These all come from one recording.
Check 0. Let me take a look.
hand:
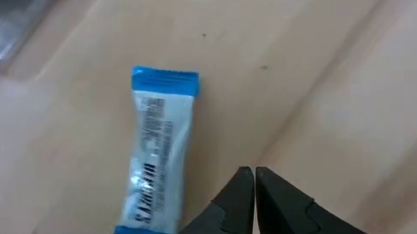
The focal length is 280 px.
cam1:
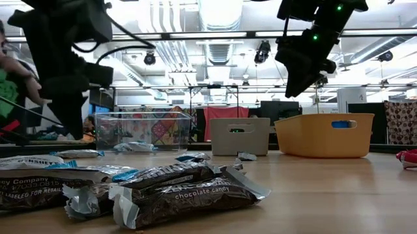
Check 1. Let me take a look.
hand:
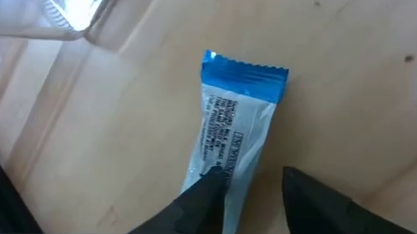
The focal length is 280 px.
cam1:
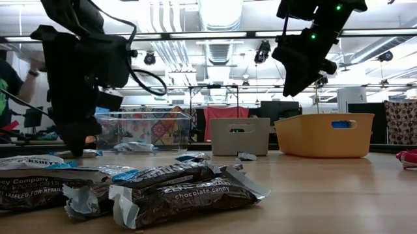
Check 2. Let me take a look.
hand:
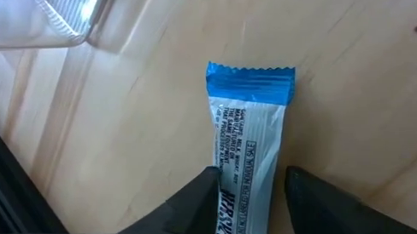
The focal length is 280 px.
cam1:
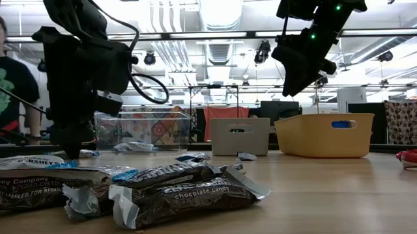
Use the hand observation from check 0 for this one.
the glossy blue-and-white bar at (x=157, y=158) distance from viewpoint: 138 mm.
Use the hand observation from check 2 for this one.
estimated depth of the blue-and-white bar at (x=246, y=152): 95 mm.
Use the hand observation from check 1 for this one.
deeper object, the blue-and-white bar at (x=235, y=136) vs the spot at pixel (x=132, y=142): The spot at pixel (x=132, y=142).
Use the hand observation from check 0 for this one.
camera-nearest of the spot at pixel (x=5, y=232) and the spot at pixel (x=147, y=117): The spot at pixel (x=147, y=117).
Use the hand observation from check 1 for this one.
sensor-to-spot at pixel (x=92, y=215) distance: 172 mm.
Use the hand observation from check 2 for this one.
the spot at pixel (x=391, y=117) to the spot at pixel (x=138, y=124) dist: 113 mm.
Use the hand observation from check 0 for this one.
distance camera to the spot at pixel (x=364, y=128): 134 mm.
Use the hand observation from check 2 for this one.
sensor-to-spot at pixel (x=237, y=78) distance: 94 mm.
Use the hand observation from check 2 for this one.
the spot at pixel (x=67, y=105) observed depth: 178 mm.
